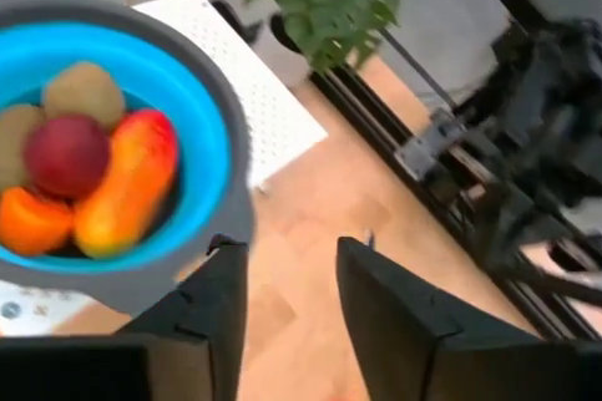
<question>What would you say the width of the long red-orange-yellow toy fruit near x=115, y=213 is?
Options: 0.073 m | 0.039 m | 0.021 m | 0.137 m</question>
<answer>0.039 m</answer>
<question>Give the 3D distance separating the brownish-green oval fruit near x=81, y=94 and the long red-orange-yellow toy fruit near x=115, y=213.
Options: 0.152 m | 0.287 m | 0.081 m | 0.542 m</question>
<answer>0.081 m</answer>
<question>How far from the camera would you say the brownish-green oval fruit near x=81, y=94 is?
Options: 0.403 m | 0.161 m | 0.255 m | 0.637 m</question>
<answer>0.255 m</answer>
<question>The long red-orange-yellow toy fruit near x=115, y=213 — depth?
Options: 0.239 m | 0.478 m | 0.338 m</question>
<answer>0.239 m</answer>
